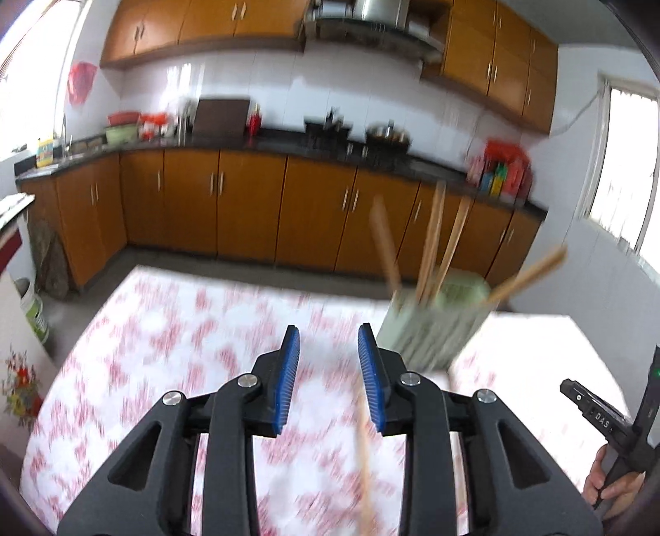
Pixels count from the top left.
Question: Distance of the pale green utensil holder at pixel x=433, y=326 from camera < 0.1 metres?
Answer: no

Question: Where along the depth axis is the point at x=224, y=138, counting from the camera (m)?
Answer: about 1.371 metres

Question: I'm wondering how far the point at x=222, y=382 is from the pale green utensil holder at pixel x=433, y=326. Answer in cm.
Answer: about 26.5 centimetres

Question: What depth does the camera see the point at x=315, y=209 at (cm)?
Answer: about 140.8 centimetres

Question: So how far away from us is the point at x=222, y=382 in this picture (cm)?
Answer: about 27.1 centimetres

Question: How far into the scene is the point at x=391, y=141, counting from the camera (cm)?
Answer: about 138.0 centimetres

